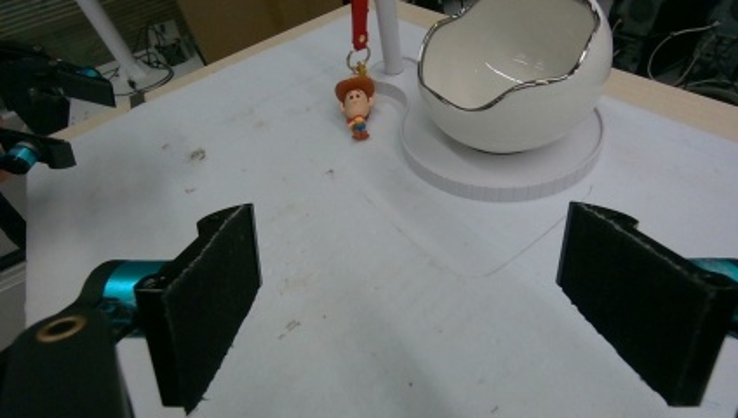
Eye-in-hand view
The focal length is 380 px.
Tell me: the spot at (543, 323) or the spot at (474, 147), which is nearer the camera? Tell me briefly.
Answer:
The spot at (543, 323), it seems.
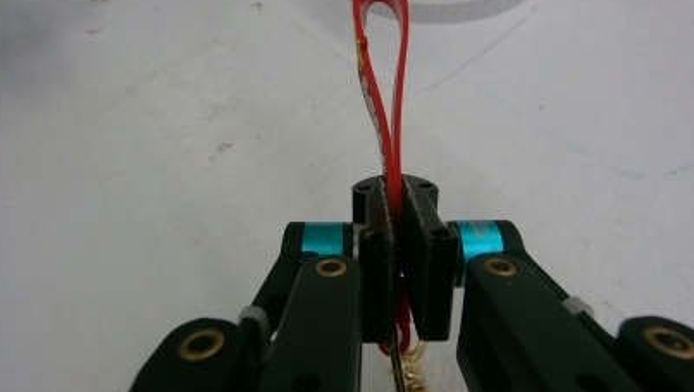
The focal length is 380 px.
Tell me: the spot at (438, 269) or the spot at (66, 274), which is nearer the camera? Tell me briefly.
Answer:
The spot at (438, 269), it seems.
